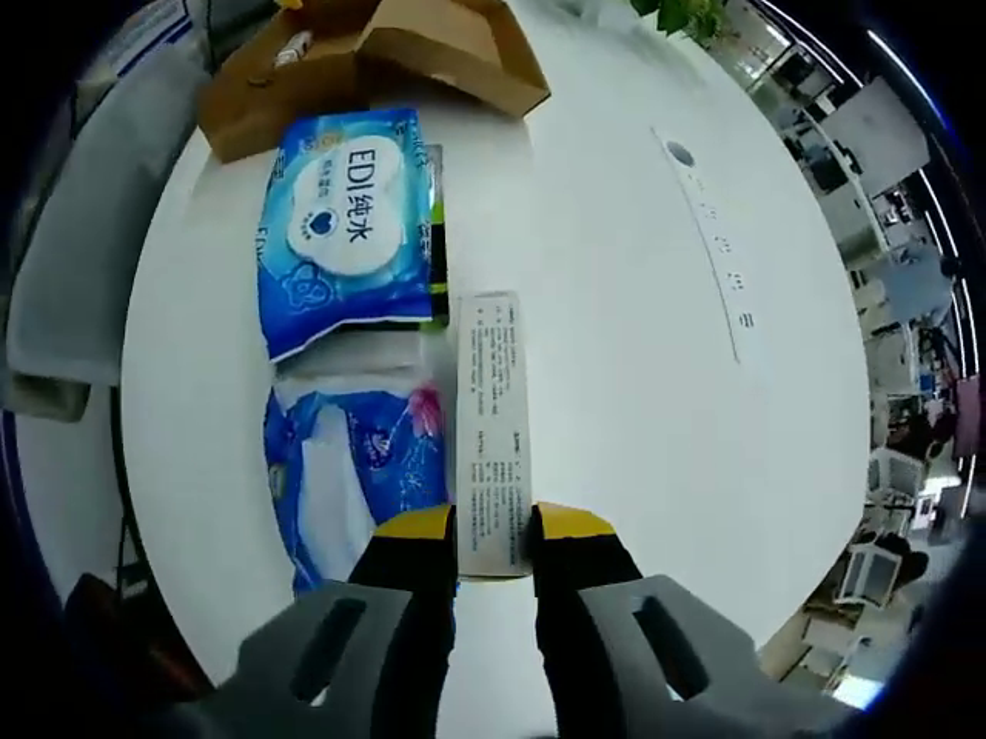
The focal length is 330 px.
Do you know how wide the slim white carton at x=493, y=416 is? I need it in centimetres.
2.7 cm wide.
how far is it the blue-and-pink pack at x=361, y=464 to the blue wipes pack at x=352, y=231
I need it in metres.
0.127 m
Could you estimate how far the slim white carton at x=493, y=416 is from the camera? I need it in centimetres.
Depth: 12.0 cm.
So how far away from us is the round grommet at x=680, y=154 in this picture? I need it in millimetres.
282 mm.
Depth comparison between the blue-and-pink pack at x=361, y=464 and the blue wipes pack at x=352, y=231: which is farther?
The blue wipes pack is farther.
